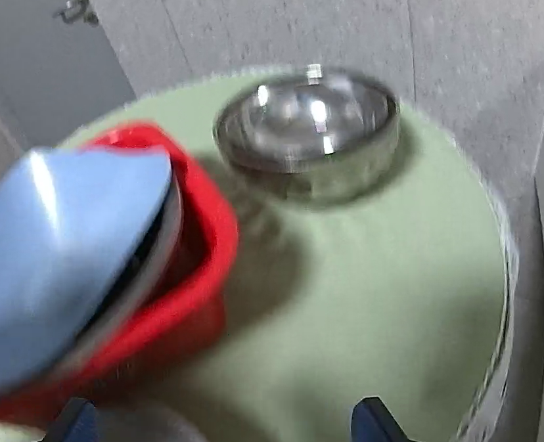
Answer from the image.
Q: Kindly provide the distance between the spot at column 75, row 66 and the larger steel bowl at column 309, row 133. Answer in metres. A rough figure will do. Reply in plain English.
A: The spot at column 75, row 66 and the larger steel bowl at column 309, row 133 sit about 1.28 meters from each other.
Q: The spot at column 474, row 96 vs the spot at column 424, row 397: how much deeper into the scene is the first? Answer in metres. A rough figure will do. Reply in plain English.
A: The depth offset of the spot at column 474, row 96 relative to the spot at column 424, row 397 is 0.62 meters.
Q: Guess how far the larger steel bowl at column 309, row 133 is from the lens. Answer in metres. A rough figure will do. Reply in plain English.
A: The image puts the larger steel bowl at column 309, row 133 at a depth of 0.31 meters.
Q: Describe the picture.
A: A shiny metal bowl sits on a round pale green surface beside a red container holding blue and grey dishware, with a grey wall behind.
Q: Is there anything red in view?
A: Yes, there is a red container on the left.
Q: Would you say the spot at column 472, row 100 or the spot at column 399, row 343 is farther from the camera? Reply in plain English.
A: Comparing the spot at column 399, row 343 and the spot at column 472, row 100, the more distant object is the spot at column 472, row 100.
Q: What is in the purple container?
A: The container is red, not purple, and it holds blue and grey dishware.
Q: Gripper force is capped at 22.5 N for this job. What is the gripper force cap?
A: 22.5 N
